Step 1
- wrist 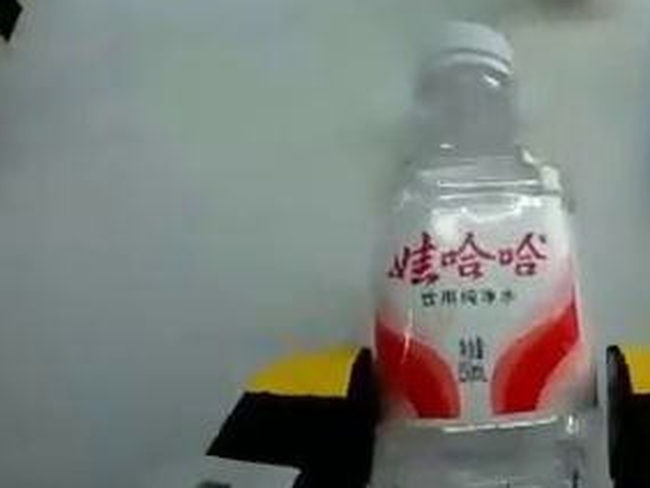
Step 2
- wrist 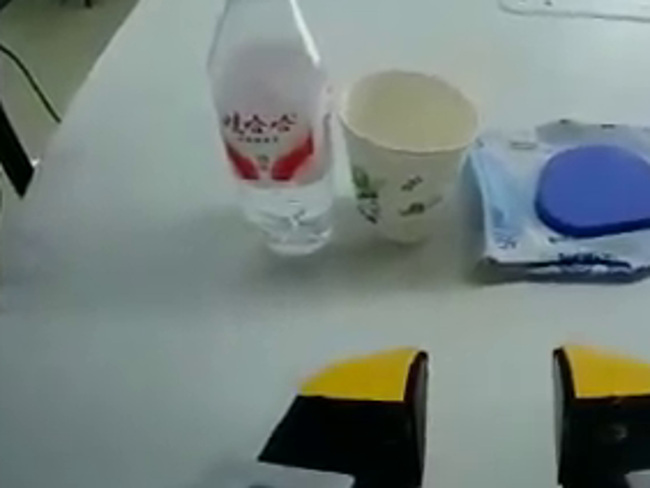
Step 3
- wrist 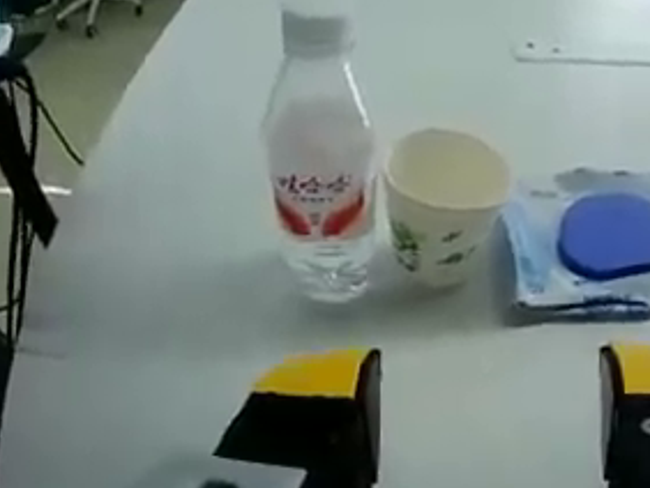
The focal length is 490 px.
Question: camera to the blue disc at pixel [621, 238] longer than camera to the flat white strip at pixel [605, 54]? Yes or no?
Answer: no

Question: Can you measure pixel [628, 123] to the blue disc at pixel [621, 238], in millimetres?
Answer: 192

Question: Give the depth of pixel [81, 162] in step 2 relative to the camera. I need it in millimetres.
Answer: 354

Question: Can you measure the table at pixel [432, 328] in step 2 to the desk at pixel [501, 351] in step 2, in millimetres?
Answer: 38

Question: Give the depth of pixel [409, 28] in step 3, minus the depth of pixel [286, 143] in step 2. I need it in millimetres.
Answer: 347

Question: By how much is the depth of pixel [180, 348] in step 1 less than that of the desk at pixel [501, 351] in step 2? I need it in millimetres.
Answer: 72

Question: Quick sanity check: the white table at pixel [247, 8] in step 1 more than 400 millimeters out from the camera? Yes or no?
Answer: no

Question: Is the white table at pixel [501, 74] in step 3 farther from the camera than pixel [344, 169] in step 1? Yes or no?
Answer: yes

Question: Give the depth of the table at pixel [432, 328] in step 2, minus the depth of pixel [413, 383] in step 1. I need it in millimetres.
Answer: 150

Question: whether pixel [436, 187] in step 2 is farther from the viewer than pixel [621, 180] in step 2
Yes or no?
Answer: no

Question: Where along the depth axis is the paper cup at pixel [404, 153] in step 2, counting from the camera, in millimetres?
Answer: 223

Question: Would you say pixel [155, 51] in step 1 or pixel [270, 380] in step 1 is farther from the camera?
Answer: pixel [155, 51] in step 1

